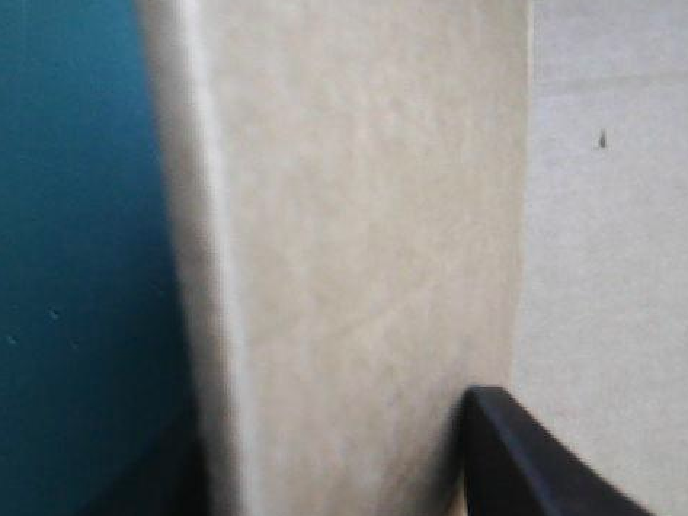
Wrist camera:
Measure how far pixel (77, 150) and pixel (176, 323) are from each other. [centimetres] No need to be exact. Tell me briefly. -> About 6 centimetres, straight-line.
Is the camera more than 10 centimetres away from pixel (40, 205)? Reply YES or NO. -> YES
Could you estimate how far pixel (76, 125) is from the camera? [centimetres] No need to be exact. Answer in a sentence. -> Its depth is about 20 centimetres.
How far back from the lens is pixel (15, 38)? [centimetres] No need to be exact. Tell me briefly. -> Close to 20 centimetres.
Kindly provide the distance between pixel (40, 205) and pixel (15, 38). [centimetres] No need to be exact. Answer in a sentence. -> It comes to 5 centimetres.
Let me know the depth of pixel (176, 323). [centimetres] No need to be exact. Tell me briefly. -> Somewhere near 21 centimetres.
